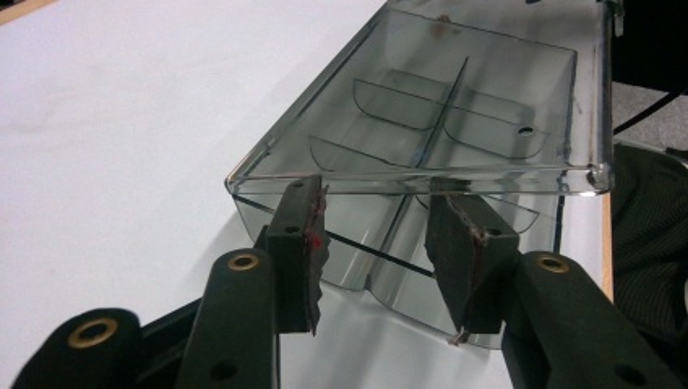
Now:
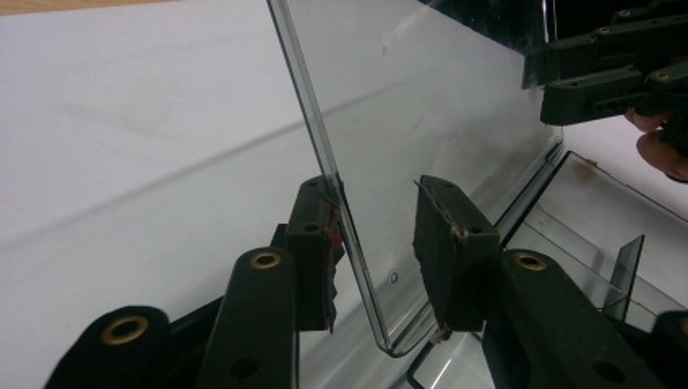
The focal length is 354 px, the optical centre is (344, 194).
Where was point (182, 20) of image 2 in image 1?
[43, 28]
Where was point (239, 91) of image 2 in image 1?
[113, 70]
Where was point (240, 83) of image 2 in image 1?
[113, 63]
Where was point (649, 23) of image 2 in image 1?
out of view
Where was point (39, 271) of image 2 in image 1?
out of view
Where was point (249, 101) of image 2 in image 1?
[124, 75]
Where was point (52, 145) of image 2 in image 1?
out of view
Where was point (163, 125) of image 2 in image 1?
[53, 120]
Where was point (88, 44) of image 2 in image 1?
out of view
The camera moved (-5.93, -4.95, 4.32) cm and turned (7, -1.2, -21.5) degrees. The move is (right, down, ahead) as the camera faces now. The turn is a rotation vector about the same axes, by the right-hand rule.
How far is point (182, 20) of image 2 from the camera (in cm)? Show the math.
Same point in image 1: (43, 28)
Lens distortion: small
Corrected for the turn = (43, 28) rotated by (-7, 1.2, 21.5) degrees = (141, -9)
Disparity in x = 141 − 182 = -41 px
Pixels from centre = 141 − 344 = -203 px
Depth = (focal length × move right − pixels from centre × move ahead) / disparity = (354 × (-5.93) − (-203) × 4.32) / (-41) = (-2099.22 − (-876.96)) / (-41) = -1222.26 / (-41) = 29.8 cm
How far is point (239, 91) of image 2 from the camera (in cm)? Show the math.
Same point in image 1: (113, 70)
Lens distortion: small
Corrected for the turn = (113, 70) rotated by (-7, 1.2, 21.5) degrees = (184, 48)
Disparity in x = 184 − 239 = -55 px
Pixels from centre = 184 − 344 = -160 px
Depth = (focal length × move right − pixels from centre × move ahead) / disparity = (354 × (-5.93) − (-160) × 4.32) / (-55) = (-2099.22 − (-691.2)) / (-55) = -1408.02 / (-55) = 25.6 cm
